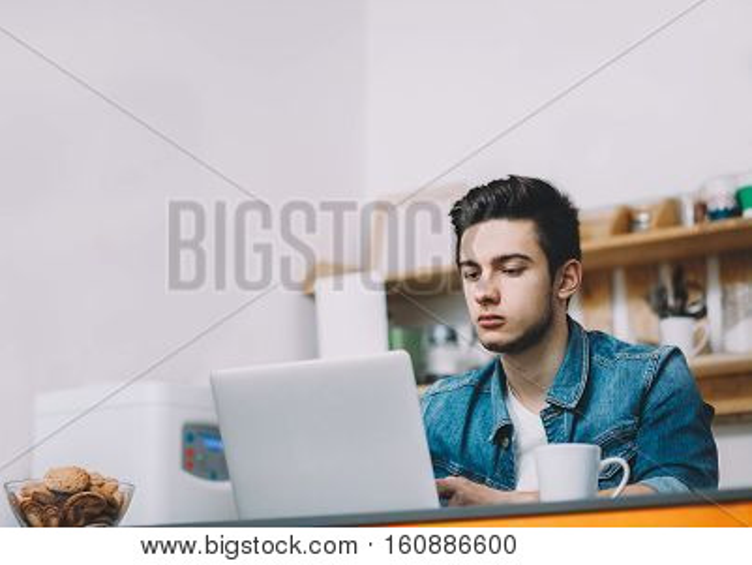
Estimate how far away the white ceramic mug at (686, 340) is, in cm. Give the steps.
Edge pixels: (659, 337), (708, 337)
True span ~ 9.2 cm
Span in pixels = 708 - 659 = 49 px
Focal length ~ 2030 px
Distance from the camera = focal length * true span / span in pixels = 2030 * 9.2 / 49 = 381.1 cm
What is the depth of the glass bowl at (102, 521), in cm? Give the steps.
Edge pixels: (7, 503), (131, 503)
True span ~ 15.9 cm
Span in pixels = 131 - 7 = 124 px
Distance from the camera = focal length * true span / span in pixels = 2030 * 15.9 / 124 = 260.3 cm
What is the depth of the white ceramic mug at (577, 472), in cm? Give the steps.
Edge pixels: (536, 473), (629, 468)
True span ~ 11.3 cm
Span in pixels = sqrt((629 - 536)**2 + (473 - 468)**2) = 93 px
Distance from the camera = focal length * true span / span in pixels = 2030 * 11.3 / 93 = 246.7 cm
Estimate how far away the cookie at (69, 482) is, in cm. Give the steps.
Edge pixels: (41, 479), (90, 482)
True span ~ 6.3 cm
Span in pixels = sqrt((90 - 41)**2 + (482 - 479)**2) = 49 px
Distance from the camera = focal length * true span / span in pixels = 2030 * 6.3 / 49 = 261.0 cm
